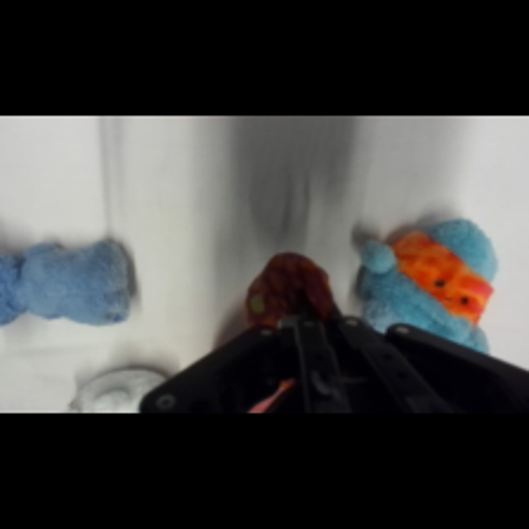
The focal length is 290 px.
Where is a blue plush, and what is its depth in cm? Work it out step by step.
Position in the image: (86, 284)
Edge pixels: (64, 251), (64, 317)
Apparent size = 317 - 251 = 66 px
Real size ≈ 5.8 cm
Depth = focal length · real size / apparent size = 290 · 5.8 / 66 = 25.5 cm
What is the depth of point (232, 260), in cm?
29.5
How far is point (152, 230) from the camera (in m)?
0.283
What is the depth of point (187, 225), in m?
0.283
